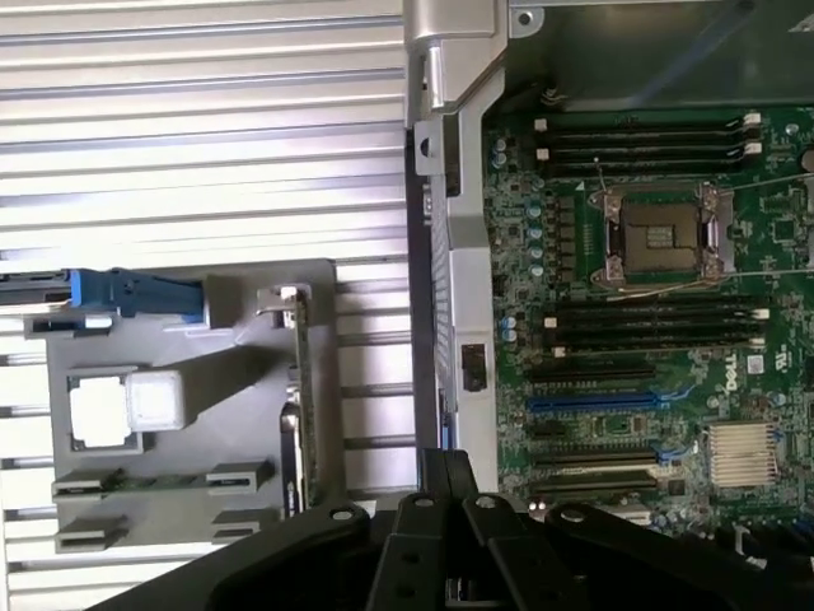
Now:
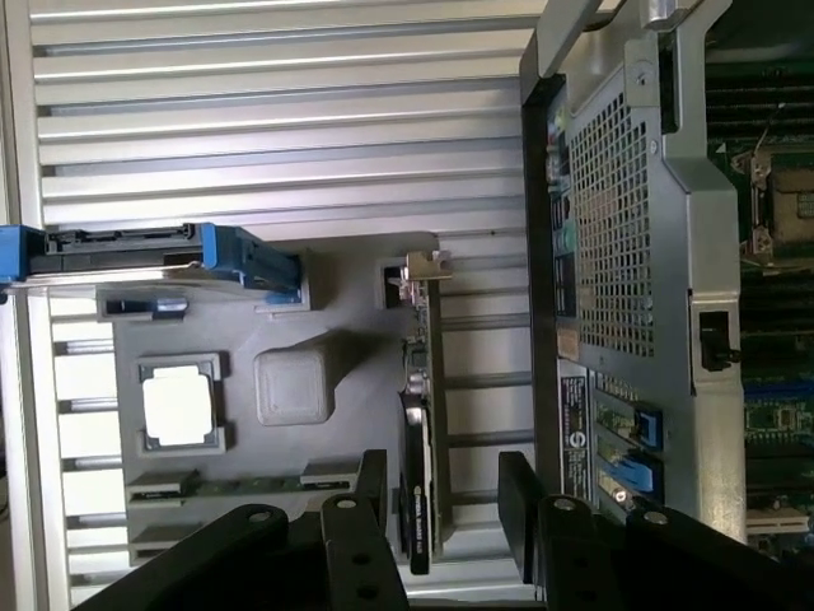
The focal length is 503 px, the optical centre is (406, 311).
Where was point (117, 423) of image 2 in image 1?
[50, 426]
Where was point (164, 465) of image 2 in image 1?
[90, 464]
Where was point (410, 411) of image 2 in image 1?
[286, 418]
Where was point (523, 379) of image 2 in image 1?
[410, 390]
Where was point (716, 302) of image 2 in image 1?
[474, 336]
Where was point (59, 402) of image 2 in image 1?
[0, 408]
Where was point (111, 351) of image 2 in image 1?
[45, 363]
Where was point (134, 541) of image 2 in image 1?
[60, 532]
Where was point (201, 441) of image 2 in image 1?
[122, 443]
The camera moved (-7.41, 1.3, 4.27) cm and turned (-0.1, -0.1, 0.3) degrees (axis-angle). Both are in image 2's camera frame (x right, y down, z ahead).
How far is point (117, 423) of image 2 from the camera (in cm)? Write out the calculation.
Match in image 1: (50, 426)
Lens distortion: small
With the camera's turn undone = (50, 426) rotated by (0.1, 0.1, -0.3) degrees = (52, 427)
Parallax in x = 52 − 117 = -65 px
Pixels from centre = 52 − 406 = -354 px
Depth = (focal length × move right − pixels from centre × move ahead) / parallax = (503 × (-7.41) − (-354) × 4.27) / (-65) = (-3727.23 − (-1511.58)) / (-65) = -2215.65 / (-65) = 34.1 cm
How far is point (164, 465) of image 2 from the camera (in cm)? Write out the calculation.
Match in image 1: (90, 464)
Lens distortion: small
With the camera's turn undone = (90, 464) rotated by (0.1, 0.1, -0.3) degrees = (92, 465)
Parallax in x = 92 − 164 = -72 px
Pixels from centre = 92 − 406 = -314 px
Depth = (focal length × move right − pixels from centre × move ahead) / parallax = (503 × (-7.41) − (-314) × 4.27) / (-72) = (-3727.23 − (-1340.78)) / (-72) = -2386.45 / (-72) = 33.1 cm
